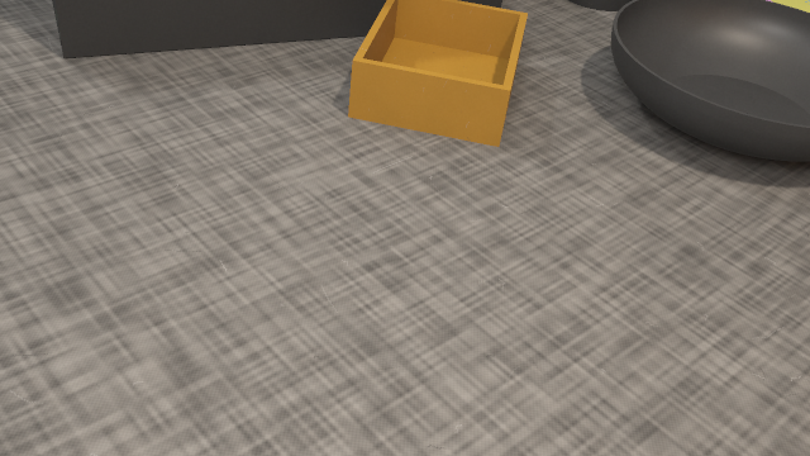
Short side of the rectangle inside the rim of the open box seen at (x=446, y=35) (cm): 6
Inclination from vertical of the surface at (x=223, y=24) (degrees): 0
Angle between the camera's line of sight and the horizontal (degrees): 37
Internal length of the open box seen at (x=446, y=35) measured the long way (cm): 8
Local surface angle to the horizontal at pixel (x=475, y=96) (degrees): 90
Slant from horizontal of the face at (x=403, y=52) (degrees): 0
